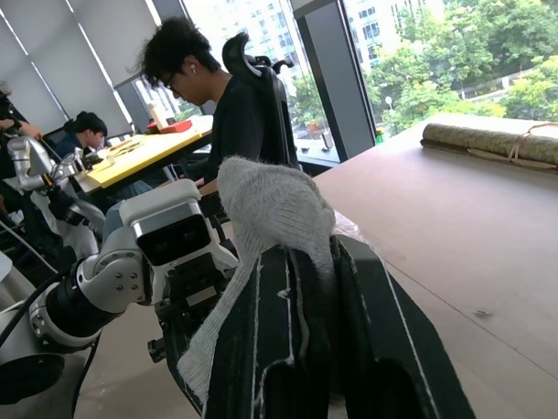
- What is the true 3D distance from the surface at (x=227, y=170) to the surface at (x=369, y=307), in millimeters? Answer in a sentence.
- The vector from the surface at (x=227, y=170) to the surface at (x=369, y=307) has a length of 63mm.
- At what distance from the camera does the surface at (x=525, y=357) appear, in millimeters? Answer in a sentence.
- From the lens, the surface at (x=525, y=357) is about 265mm away.
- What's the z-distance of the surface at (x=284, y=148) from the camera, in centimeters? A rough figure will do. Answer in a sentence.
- Looking through the camera, the surface at (x=284, y=148) is about 106cm away.
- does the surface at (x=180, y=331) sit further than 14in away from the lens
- nope
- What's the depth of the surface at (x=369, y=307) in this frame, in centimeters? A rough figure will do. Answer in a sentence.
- The depth of the surface at (x=369, y=307) is 6cm.
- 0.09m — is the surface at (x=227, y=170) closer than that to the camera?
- nope
